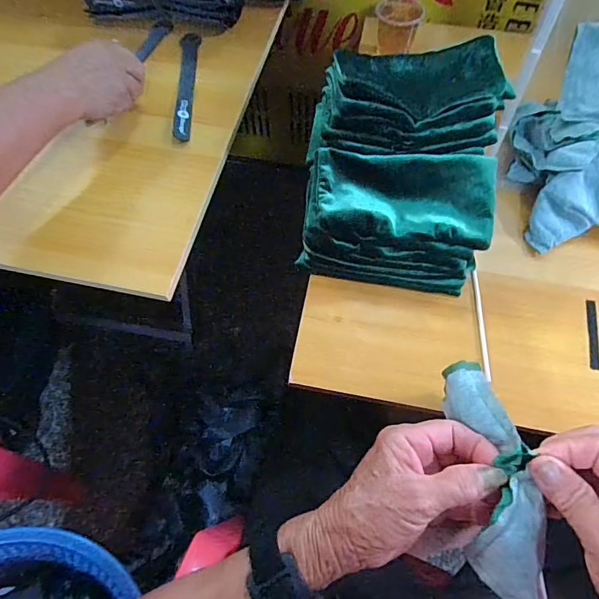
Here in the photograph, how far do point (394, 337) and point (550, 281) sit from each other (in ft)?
0.586

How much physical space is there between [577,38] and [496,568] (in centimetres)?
54.4

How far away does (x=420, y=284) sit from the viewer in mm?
456

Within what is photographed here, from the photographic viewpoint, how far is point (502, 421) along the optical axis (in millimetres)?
297

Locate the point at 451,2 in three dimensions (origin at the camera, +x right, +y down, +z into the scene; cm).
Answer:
(23.8, -46.6, 68.0)

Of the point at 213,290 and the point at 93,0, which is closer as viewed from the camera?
the point at 93,0

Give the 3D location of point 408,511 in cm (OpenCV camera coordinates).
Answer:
(6.7, 13.1, 26.9)

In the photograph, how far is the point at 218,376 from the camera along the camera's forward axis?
862 mm

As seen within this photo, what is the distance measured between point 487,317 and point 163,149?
40.0 cm

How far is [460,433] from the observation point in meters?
0.305

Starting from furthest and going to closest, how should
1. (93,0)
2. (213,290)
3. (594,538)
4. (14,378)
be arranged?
(213,290) > (14,378) > (93,0) > (594,538)

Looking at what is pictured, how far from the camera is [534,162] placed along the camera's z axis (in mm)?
492

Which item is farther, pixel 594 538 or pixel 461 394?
pixel 461 394

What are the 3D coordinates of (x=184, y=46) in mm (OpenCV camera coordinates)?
(-156, -344, 590)

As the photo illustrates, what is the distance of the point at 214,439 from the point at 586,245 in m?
0.663

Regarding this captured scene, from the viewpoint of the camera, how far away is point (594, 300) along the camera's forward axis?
0.445m

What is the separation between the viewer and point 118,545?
772mm

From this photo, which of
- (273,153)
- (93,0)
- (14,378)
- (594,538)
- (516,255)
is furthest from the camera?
(273,153)

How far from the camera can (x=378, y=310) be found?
17.70 inches

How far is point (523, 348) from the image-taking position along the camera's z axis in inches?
16.73

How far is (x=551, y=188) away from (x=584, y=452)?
1.012ft

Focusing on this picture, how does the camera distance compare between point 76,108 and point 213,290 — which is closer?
point 76,108

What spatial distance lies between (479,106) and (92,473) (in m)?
0.876
